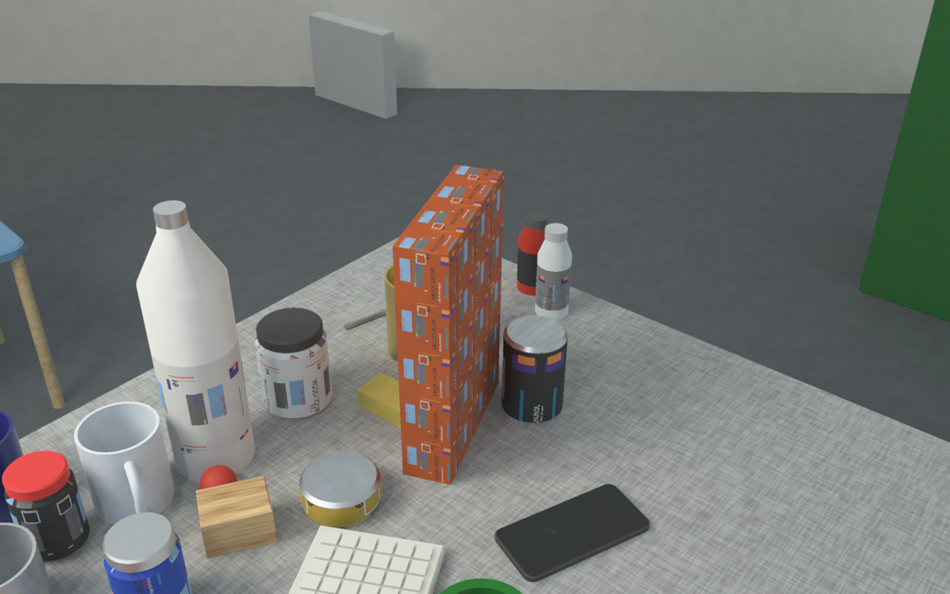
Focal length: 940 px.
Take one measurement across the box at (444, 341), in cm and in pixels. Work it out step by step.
True size ≈ 33.3 cm
Edge pixels: (441, 482), (449, 173)
Size in the image = √((449 - 441)² + (482 - 173)²) = 309 px
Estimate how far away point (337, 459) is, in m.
1.008
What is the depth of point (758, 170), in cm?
358.6
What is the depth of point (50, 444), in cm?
107.8
